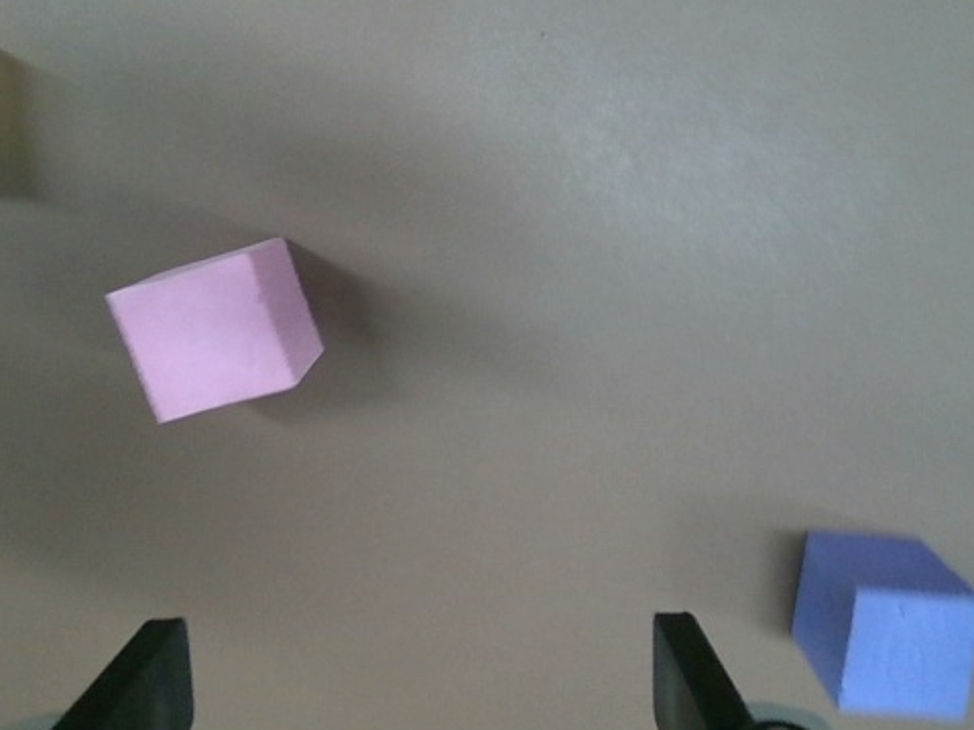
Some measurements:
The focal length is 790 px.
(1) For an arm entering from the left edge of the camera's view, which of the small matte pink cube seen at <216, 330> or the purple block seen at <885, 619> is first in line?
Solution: the small matte pink cube
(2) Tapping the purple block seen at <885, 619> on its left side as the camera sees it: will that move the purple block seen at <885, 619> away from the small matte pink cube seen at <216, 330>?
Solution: yes
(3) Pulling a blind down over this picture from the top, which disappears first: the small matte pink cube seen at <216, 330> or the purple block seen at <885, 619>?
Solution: the small matte pink cube
